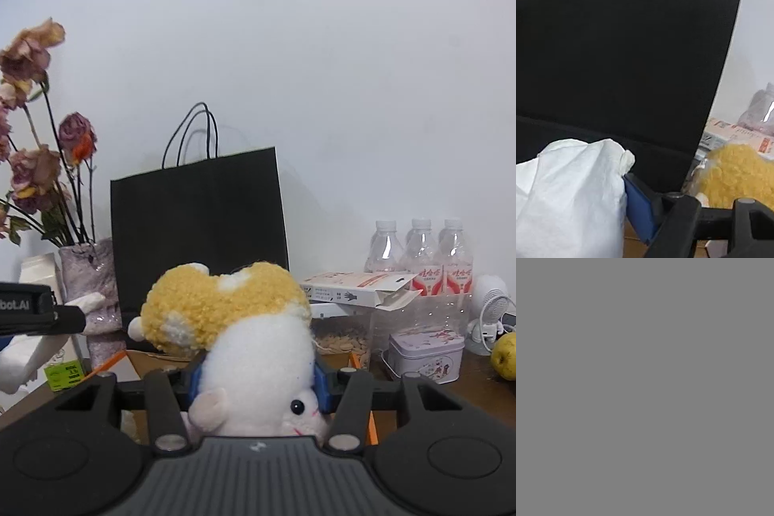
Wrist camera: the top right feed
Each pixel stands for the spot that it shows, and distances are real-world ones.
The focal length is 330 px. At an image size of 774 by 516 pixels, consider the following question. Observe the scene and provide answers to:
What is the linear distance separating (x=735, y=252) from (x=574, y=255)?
58mm

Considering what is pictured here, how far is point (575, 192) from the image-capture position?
122mm

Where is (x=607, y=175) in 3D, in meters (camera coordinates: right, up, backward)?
(-0.016, -0.020, -0.141)

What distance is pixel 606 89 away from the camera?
36.5 centimetres

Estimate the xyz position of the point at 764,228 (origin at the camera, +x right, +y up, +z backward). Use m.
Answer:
(0.039, -0.031, -0.096)

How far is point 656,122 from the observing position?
38.7cm

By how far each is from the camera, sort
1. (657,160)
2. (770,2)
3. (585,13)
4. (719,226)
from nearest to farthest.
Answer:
(719,226), (585,13), (657,160), (770,2)

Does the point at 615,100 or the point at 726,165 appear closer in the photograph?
the point at 726,165

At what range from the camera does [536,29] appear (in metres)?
0.328

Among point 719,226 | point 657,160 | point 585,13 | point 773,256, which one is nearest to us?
point 773,256

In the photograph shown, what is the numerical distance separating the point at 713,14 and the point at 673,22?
4.8 centimetres

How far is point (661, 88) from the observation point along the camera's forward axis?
1.226 ft

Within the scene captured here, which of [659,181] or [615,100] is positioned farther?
[659,181]

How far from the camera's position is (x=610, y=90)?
367 mm

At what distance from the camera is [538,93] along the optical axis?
13.88 inches

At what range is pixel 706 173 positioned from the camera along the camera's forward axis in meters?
0.195

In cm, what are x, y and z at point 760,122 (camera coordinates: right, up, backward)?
(19.5, 0.7, -52.5)

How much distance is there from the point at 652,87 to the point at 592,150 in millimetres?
237

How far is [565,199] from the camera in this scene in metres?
0.119

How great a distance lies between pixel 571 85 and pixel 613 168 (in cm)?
23.0

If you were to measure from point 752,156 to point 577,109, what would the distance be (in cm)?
22.6

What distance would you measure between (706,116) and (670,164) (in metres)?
0.073

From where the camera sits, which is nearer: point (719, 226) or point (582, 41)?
point (719, 226)
